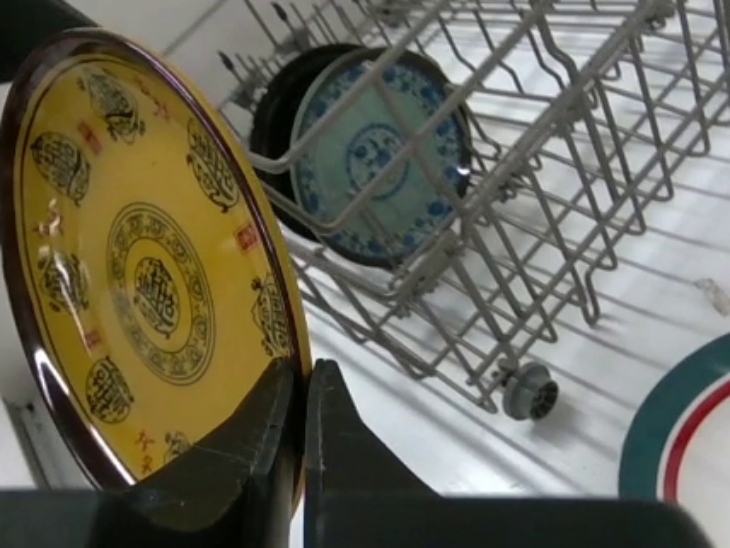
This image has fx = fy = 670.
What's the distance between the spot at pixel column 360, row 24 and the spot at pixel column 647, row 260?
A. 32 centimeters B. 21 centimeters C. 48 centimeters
C
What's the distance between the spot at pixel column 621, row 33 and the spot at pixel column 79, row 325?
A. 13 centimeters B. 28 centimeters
B
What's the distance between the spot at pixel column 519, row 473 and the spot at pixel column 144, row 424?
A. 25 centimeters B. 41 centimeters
A
